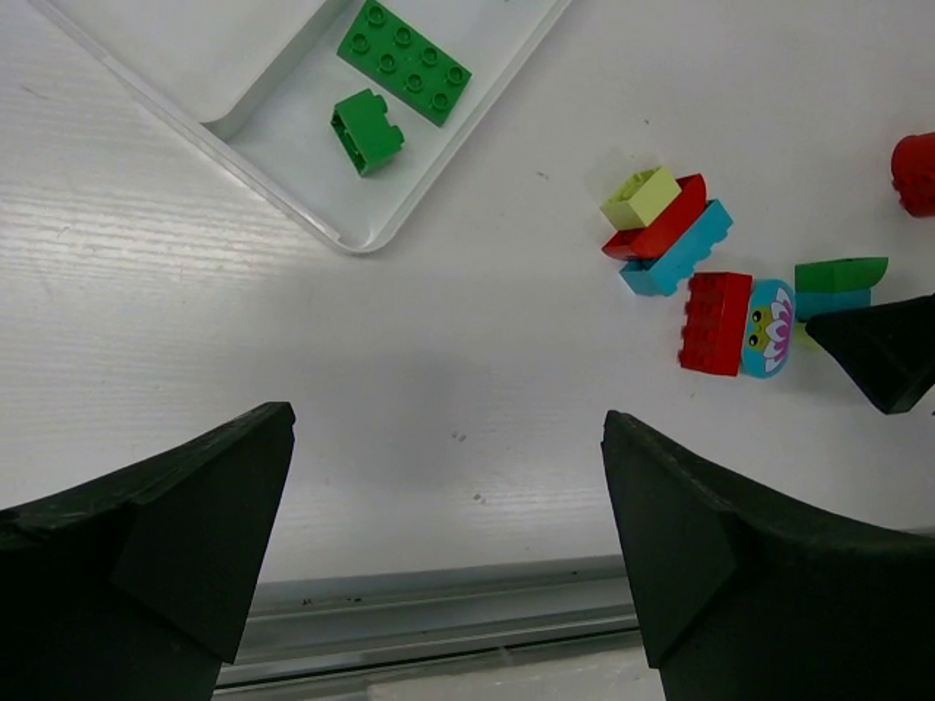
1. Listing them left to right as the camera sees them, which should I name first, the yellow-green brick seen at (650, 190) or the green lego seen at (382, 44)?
The green lego
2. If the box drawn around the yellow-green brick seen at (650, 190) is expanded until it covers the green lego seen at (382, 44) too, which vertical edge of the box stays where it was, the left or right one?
Right
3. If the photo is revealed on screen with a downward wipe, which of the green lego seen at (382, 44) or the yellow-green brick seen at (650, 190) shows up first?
The green lego
